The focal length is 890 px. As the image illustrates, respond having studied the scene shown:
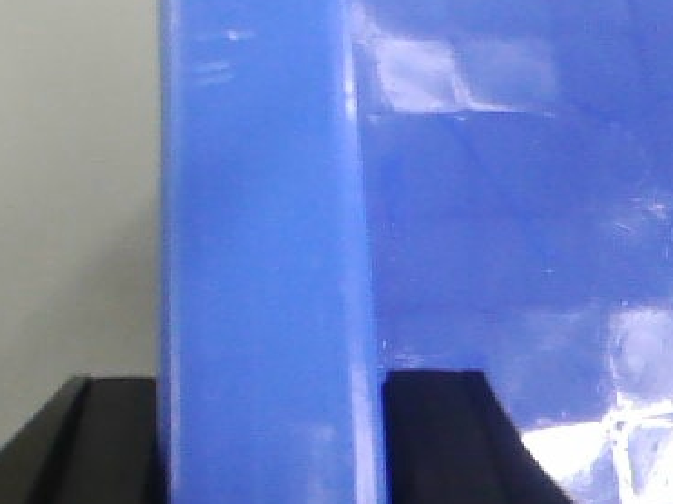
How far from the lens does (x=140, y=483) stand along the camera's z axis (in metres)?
0.087

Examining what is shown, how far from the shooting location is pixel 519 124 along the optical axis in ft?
0.923

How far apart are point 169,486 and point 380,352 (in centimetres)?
21.9

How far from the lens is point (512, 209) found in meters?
0.277

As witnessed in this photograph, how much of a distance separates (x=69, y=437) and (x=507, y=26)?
23.2cm

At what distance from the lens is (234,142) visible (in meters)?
0.086

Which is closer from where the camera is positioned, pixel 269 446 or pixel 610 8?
pixel 269 446

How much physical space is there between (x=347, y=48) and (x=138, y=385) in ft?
0.143

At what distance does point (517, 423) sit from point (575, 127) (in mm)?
93

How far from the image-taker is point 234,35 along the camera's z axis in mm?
88

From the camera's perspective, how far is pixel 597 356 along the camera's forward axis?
0.265 m

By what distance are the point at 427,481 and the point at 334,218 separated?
0.084 feet

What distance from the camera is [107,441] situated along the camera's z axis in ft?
0.305

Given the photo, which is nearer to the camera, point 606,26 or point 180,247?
point 180,247

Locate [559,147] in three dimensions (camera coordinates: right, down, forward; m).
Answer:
(0.067, -0.032, 0.277)

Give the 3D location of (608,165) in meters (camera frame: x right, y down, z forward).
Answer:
(0.082, -0.026, 0.278)

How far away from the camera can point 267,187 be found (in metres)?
0.086

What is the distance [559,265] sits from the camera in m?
0.269

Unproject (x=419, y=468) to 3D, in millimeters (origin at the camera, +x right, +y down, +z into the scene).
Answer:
(8, 20, 88)
